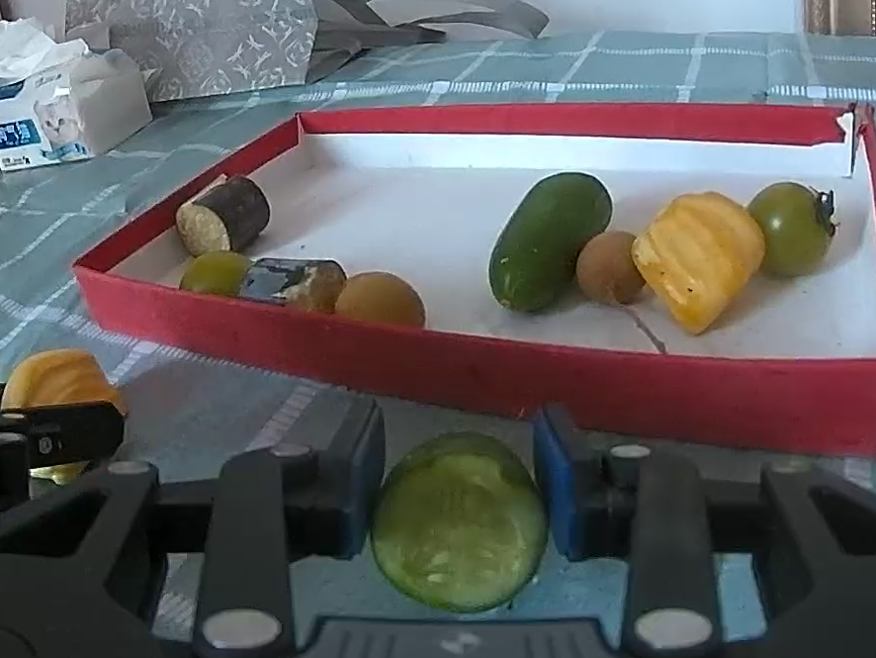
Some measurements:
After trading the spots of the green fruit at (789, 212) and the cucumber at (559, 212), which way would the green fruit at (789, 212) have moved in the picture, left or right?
Left.
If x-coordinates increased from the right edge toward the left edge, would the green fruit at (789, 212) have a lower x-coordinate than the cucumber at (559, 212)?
Yes.
